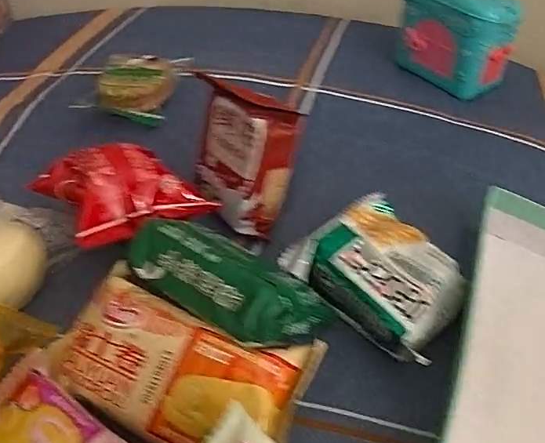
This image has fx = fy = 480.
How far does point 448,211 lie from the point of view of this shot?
approx. 264 mm
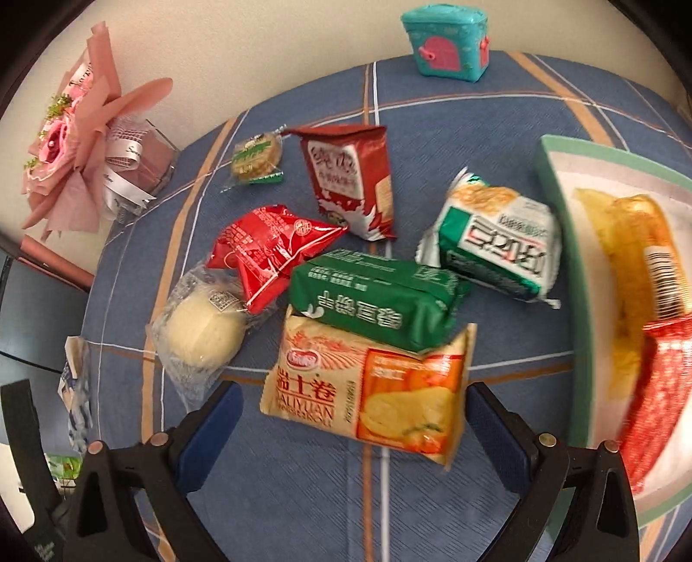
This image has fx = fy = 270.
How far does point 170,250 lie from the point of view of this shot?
approx. 252 mm
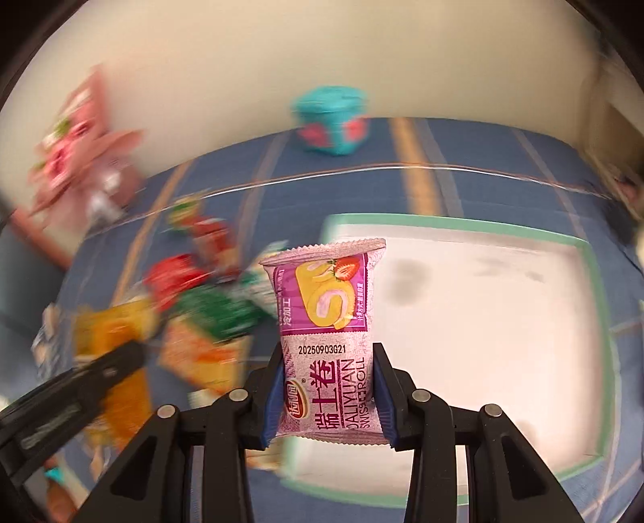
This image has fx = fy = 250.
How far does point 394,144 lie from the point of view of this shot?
approx. 314 mm
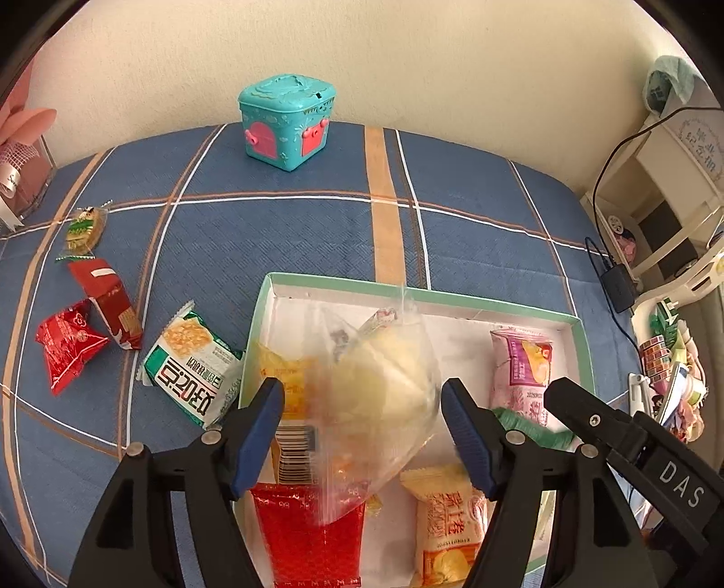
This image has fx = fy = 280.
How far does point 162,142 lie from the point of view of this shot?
approx. 253 mm
